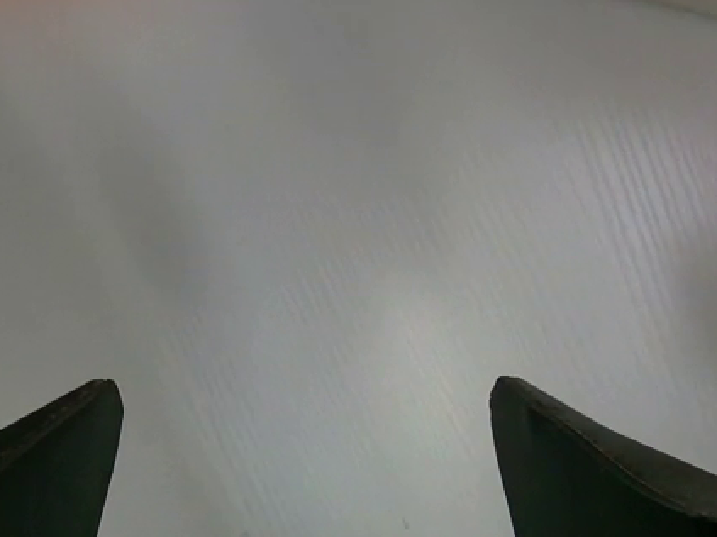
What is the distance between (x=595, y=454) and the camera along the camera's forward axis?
98 millimetres

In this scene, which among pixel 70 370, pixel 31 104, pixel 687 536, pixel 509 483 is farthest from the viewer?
pixel 70 370

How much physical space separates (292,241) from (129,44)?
0.388 feet

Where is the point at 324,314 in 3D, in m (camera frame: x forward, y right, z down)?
(0.326, -0.017, 0.023)

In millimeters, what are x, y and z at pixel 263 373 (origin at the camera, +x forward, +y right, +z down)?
(331, -48, 53)

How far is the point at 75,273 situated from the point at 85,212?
0.031 meters

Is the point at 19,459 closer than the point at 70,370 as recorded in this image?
Yes

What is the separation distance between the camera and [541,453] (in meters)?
0.118

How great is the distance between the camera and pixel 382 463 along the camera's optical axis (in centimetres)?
34.0

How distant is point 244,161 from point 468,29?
0.116m

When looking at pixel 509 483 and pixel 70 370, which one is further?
pixel 70 370

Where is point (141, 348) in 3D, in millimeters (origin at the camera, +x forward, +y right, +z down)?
(328, -111, 41)

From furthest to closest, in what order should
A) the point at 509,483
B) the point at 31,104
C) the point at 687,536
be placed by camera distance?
the point at 31,104 > the point at 509,483 > the point at 687,536

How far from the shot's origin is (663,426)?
1.109 feet

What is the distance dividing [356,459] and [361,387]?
0.131 ft

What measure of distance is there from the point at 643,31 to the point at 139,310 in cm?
26.5

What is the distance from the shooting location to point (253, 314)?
1.068ft

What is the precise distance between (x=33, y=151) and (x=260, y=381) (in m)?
0.159

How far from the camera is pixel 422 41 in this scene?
0.306 meters

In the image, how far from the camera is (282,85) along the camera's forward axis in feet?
1.012

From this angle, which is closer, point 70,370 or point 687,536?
point 687,536

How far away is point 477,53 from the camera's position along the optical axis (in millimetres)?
307

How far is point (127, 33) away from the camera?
11.95 inches
